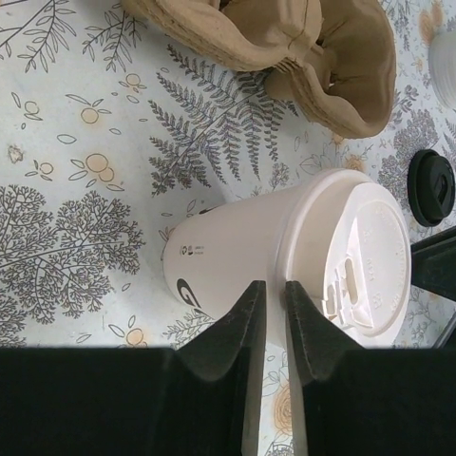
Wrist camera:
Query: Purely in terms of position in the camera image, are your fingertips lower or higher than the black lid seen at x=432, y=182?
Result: Lower.
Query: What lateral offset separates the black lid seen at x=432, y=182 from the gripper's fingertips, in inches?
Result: Right by 6.5 inches.
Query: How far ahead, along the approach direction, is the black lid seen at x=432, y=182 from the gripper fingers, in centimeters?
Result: 24.5 centimeters.
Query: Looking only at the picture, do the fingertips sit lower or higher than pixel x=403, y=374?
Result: Higher.
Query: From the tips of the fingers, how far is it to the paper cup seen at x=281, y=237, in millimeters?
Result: 20 millimeters.
